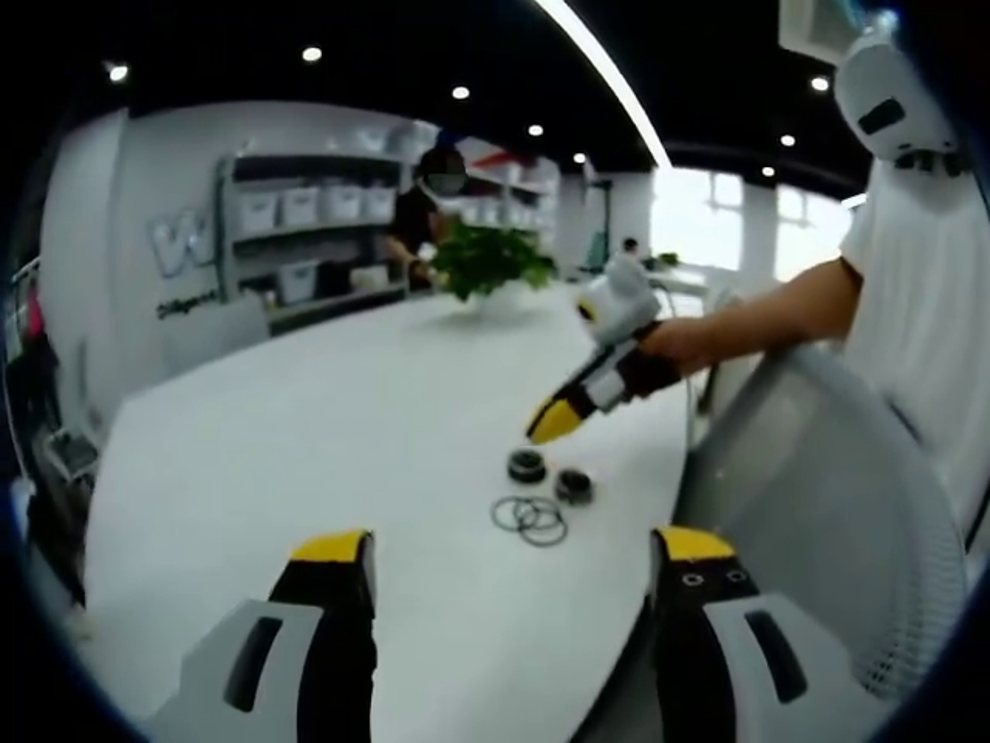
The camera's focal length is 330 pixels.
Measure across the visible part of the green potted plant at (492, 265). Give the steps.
True size ≈ 34.6 cm
Endpoints: (434, 257), (551, 275)
Apparent size = √((551 - 434)² + (275 - 257)²) = 118 px
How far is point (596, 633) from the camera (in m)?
0.176
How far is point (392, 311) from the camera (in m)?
1.195
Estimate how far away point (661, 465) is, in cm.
35.0
